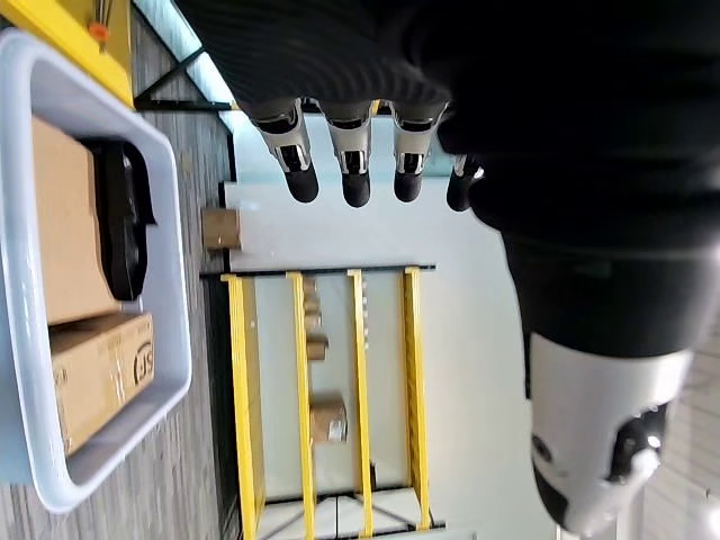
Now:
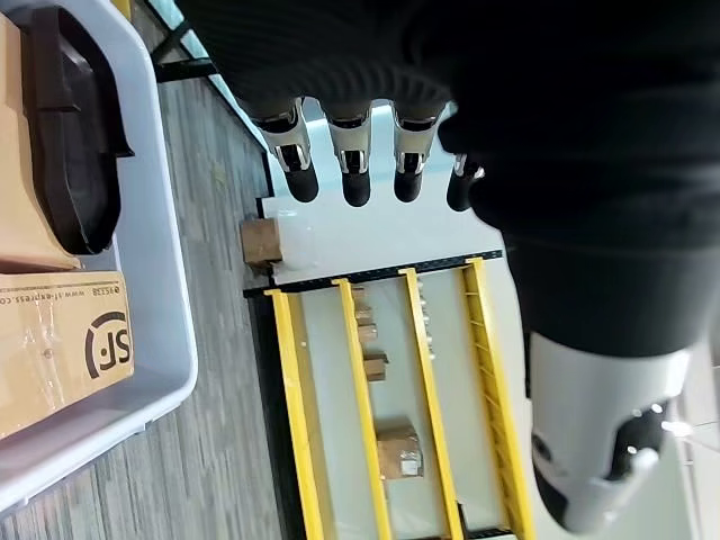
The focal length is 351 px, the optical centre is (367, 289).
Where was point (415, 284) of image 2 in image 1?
[360, 283]
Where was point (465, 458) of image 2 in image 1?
[382, 429]
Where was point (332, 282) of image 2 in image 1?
[286, 275]
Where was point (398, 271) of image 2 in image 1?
[347, 272]
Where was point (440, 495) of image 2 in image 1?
[358, 456]
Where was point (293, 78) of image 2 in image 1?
on the gripper
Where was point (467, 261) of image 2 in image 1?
[406, 270]
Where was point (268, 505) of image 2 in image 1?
[208, 460]
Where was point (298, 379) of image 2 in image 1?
[245, 356]
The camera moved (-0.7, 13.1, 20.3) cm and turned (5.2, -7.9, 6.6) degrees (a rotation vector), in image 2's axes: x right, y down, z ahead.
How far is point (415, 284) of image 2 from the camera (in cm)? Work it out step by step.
Match in image 1: (360, 283)
Lens distortion: small
With the camera's turn undone = (360, 283) rotated by (-5.2, 7.9, -6.6) degrees = (410, 313)
Parallax in y = 313 - 284 = 29 px
Pixels from centre = 313 - 289 = 24 px
Depth = (focal length * move down - pixels from centre * move ahead) / parallax = (351 * 13.1 - 24 * 20.3) / 29 = (4598.1 - 487.2) / 29 = 4110.9 / 29 = 141.8 cm
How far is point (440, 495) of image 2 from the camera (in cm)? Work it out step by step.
Match in image 1: (358, 456)
Lens distortion: small
With the camera's turn undone = (358, 456) rotated by (-5.2, 7.9, -6.6) degrees = (430, 496)
Parallax in x = 430 - 440 = -10 px
Pixels from centre = 430 - 367 = 63 px
Depth = (focal length * move right - pixels from centre * move ahead) / parallax = (351 * (-0.7) - 63 * 20.3) / (-10) = (-245.7 - 1278.9) / (-10) = -1524.6 / (-10) = 152.5 cm
